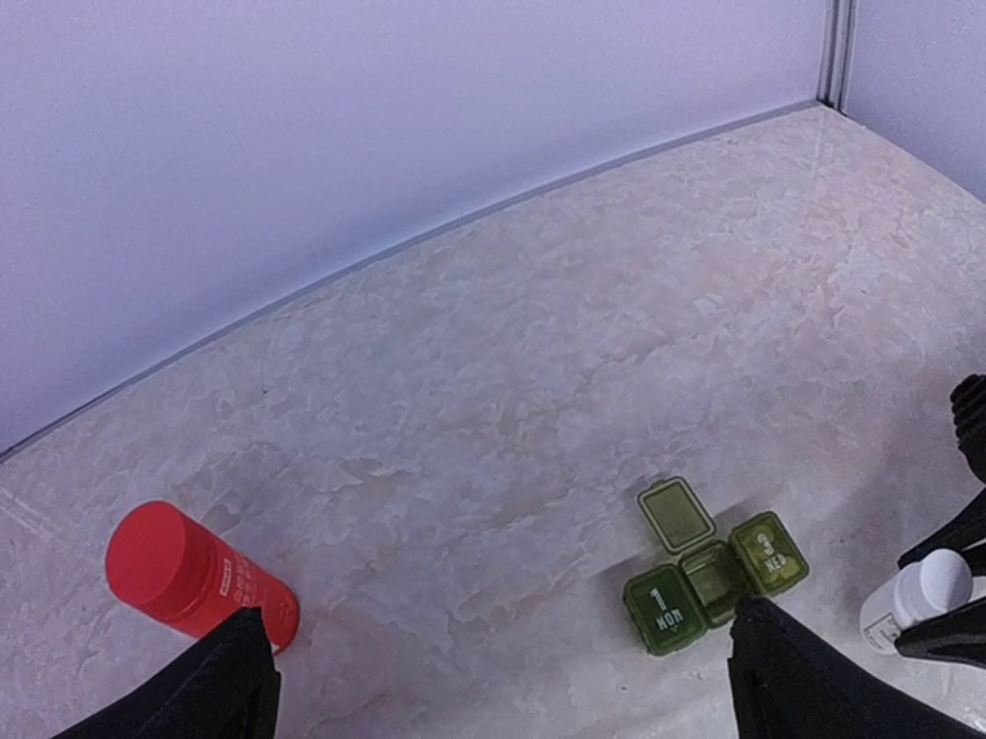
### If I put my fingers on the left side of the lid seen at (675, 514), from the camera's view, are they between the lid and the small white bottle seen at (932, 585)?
no

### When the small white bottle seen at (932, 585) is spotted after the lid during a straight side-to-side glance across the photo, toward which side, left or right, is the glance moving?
right

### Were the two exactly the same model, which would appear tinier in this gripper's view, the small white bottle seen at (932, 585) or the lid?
the lid

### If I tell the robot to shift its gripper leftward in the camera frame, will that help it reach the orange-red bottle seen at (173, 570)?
yes

